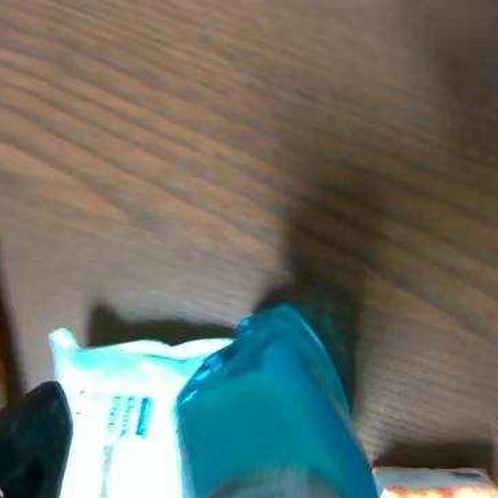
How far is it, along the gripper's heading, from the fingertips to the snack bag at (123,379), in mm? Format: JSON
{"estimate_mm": 81}

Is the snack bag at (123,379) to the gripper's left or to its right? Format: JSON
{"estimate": "left"}

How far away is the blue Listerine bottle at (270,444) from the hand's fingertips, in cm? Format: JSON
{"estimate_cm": 1.0}

